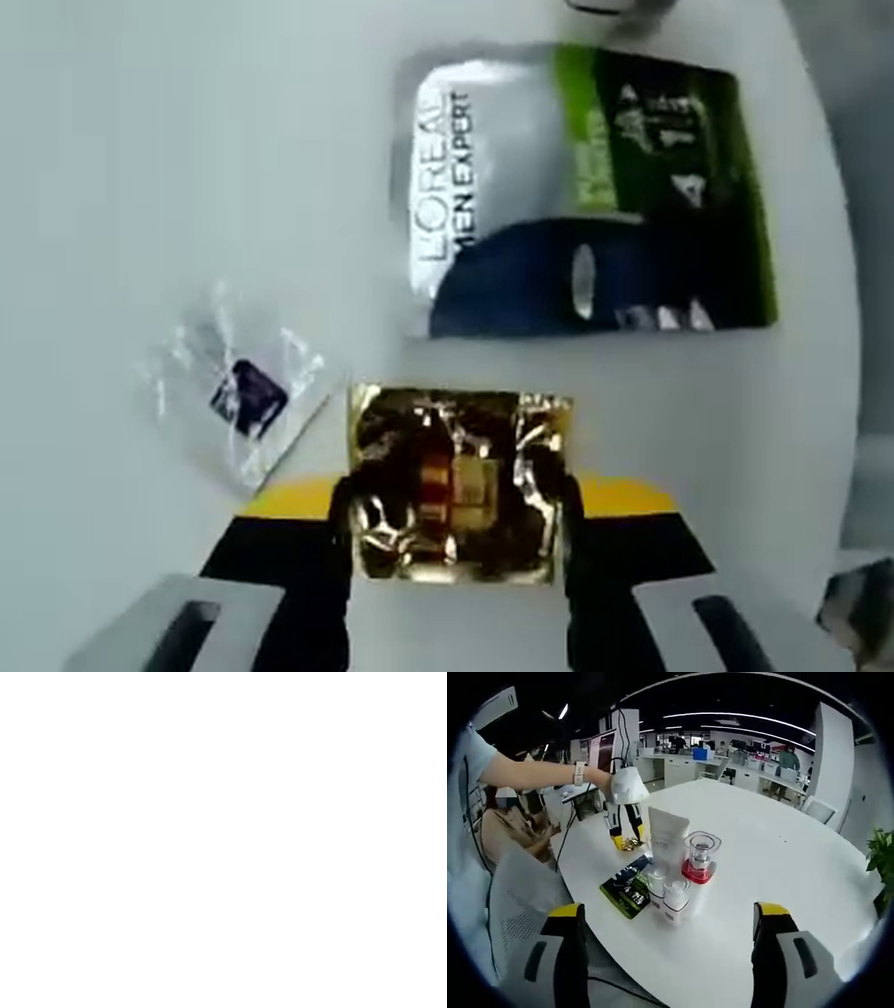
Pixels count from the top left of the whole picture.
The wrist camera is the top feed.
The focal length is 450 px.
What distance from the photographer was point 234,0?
0.15 m

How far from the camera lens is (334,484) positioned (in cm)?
10.1

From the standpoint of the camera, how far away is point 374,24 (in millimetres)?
152

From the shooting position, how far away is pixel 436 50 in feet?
0.50

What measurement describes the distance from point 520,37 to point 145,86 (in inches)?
6.72

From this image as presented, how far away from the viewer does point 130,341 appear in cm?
14.2

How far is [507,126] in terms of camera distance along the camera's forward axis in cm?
14.9

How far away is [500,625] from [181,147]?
0.730 feet

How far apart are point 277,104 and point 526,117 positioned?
0.10 m

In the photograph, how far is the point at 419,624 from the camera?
0.14 meters

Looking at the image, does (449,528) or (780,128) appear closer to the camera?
(449,528)

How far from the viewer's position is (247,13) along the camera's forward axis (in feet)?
0.49

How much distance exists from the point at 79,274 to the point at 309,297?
10.9 centimetres

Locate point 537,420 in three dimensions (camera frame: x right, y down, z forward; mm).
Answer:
(25, 24, 122)

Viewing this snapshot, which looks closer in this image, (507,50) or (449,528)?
(449,528)

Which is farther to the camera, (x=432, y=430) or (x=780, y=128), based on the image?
(x=780, y=128)

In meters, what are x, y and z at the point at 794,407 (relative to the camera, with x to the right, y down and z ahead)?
(0.152, 0.036, 0.152)
